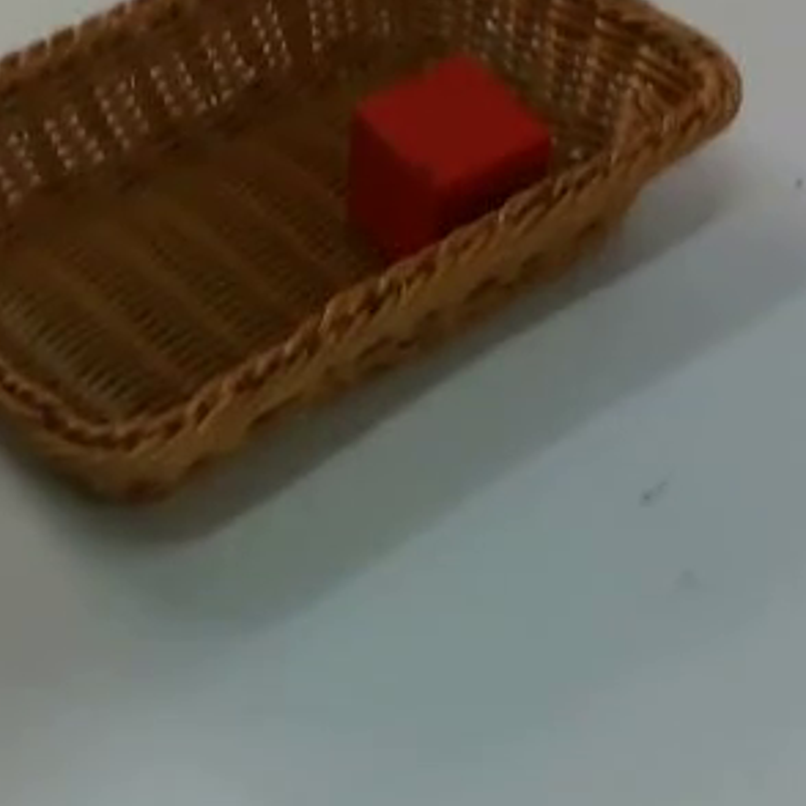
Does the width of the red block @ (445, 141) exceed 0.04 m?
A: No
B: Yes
B
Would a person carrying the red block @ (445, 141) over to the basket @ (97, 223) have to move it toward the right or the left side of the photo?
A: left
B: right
A
